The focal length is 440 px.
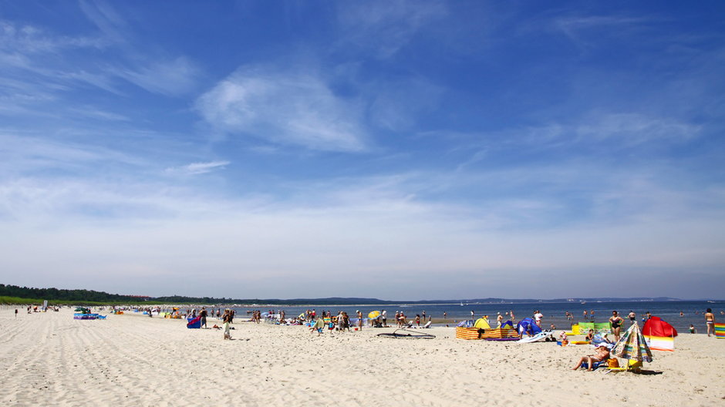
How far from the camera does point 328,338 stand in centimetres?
2114

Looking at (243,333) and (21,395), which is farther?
(243,333)

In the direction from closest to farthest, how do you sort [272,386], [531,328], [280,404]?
[280,404] → [272,386] → [531,328]

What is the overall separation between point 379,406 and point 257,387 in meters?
2.92

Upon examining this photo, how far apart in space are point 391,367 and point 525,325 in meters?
10.7

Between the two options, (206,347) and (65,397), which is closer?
(65,397)

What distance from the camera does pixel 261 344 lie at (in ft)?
59.8

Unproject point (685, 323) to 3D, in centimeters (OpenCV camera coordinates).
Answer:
(3041, 1130, 4116)

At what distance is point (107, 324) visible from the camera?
31422mm

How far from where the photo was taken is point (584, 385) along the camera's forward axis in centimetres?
992

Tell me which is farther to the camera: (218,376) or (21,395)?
(218,376)

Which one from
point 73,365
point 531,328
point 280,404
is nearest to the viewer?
point 280,404

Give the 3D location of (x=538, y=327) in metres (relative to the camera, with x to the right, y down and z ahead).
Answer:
(8.28, 5.85, 20.52)

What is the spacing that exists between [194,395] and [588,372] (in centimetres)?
954

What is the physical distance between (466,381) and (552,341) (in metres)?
11.7

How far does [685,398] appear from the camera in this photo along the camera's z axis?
8.70 metres

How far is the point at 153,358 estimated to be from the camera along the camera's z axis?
13.5 meters

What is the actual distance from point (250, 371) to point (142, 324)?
88.6 ft

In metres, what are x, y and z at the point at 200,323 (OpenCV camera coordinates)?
(-10.44, 7.75, 28.23)

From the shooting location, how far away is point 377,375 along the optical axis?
1116cm

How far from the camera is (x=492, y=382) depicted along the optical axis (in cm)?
1018

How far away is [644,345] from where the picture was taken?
11.3 m

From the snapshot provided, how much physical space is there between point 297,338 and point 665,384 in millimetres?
15402
